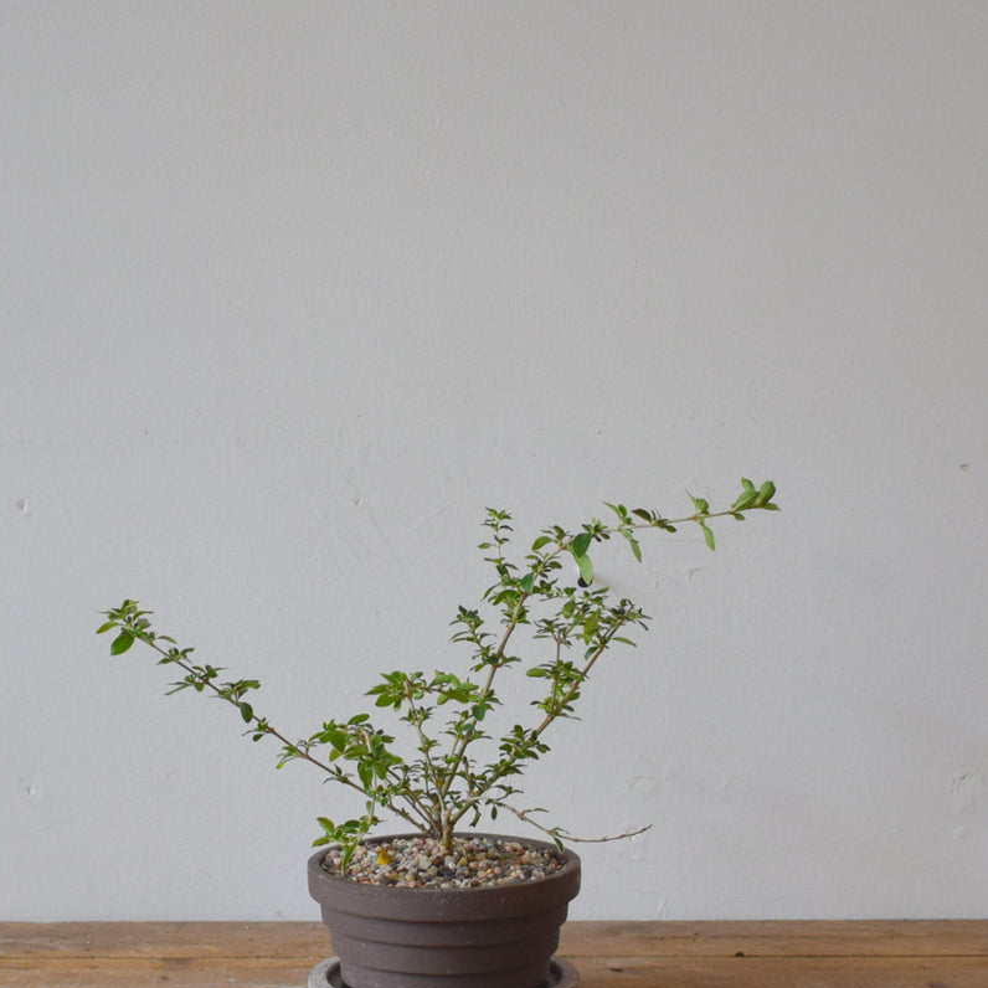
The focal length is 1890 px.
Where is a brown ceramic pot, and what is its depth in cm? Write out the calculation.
Pixel: (444, 935)
Opposite edges: (330, 937), (559, 932)
Apparent size = √((559 − 330)² + (937 − 932)²) = 229 px
Real size ≈ 12.5 cm
Depth = focal length × real size ÷ apparent size = 1890 × 12.5 ÷ 229 = 103.2 cm
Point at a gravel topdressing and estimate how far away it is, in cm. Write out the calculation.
Pixel: (442, 865)
Opposite edges: (323, 863), (564, 860)
Apparent size = √((564 − 323)² + (863 − 860)²) = 241 px
Real size ≈ 13.8 cm
Depth = focal length × real size ÷ apparent size = 1890 × 13.8 ÷ 241 = 108.2 cm
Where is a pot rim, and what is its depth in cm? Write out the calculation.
Pixel: (443, 896)
Opposite edges: (309, 889), (580, 879)
Apparent size = √((580 − 309)² + (889 − 879)²) = 271 px
Real size ≈ 14.7 cm
Depth = focal length × real size ÷ apparent size = 1890 × 14.7 ÷ 271 = 102.5 cm
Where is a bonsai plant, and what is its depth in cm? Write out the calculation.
Pixel: (457, 751)
Opposite edges: (333, 935), (745, 478)
Apparent size = √((745 − 333)² + (935 − 478)²) = 615 px
Real size ≈ 35.6 cm
Depth = focal length × real size ÷ apparent size = 1890 × 35.6 ÷ 615 = 109.4 cm
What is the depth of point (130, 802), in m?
1.346
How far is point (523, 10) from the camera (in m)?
1.332
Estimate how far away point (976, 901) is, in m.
1.333
